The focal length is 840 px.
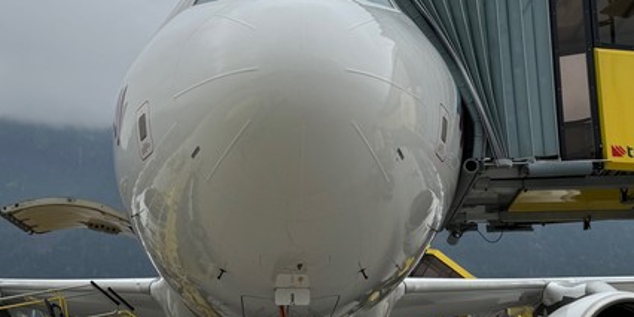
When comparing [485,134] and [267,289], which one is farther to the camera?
[485,134]

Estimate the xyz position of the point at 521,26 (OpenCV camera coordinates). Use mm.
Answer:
(1740, -1126, 7144)

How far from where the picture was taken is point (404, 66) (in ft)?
15.1

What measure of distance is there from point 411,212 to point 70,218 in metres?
7.30

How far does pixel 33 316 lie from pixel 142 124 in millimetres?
9354

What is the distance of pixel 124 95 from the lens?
5.30 m

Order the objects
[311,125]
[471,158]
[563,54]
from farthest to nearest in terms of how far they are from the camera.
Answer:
[563,54]
[471,158]
[311,125]

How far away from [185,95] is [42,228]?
790cm

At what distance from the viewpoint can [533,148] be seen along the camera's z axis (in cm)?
686

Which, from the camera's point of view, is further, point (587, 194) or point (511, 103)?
point (587, 194)

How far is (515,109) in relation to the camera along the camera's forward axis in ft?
22.5

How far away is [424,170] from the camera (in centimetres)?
474

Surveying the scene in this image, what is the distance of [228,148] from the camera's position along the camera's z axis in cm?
412

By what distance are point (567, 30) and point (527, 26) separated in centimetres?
137

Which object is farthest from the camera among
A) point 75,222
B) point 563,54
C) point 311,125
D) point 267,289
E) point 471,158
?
point 75,222

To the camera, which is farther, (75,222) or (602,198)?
(75,222)

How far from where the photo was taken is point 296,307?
4.98 meters

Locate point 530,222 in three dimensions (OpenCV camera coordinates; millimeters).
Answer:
(2459, 737, 9634)

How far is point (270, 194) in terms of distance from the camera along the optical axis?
4192mm

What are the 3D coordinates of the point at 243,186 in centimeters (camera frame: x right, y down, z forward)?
(-37, 14, 419)

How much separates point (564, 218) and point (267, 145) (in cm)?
627

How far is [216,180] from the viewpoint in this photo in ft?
13.9

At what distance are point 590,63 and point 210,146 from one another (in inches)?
181
